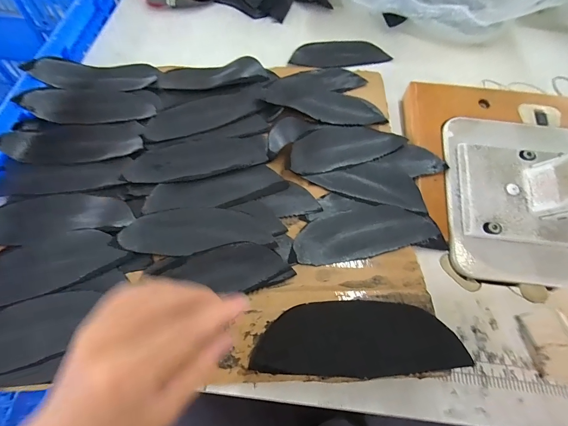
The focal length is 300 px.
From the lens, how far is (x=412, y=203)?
0.30 metres

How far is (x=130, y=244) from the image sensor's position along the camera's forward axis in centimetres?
26.3

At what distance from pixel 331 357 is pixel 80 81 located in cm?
39.9

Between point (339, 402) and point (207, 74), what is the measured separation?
0.38 meters

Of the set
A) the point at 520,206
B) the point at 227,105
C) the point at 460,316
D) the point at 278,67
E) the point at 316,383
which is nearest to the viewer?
the point at 316,383

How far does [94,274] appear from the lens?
0.26 metres

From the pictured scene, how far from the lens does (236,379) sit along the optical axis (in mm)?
231

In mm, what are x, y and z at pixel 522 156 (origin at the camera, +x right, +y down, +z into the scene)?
(246, -58, 315)

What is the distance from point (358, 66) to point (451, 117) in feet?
0.47

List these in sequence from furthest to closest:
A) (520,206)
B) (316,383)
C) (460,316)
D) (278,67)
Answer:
(278,67) > (520,206) > (460,316) > (316,383)

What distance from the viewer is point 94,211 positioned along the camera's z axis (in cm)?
27.9

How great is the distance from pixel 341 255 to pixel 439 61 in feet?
1.07

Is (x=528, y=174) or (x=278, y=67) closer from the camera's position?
(x=528, y=174)

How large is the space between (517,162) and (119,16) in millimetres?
548

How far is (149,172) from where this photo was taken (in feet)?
0.99

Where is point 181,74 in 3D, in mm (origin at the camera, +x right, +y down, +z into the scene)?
(-126, -171, 381)

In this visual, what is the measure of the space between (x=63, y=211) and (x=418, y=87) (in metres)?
0.40

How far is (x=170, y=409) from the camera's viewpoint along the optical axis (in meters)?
0.18

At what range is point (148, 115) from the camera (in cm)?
34.0

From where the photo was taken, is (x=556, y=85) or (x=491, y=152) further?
(x=556, y=85)

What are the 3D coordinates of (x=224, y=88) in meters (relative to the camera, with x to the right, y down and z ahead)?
(-0.071, -0.148, 0.366)

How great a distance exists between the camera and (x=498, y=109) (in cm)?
35.2

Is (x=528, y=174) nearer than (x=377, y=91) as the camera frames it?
Yes
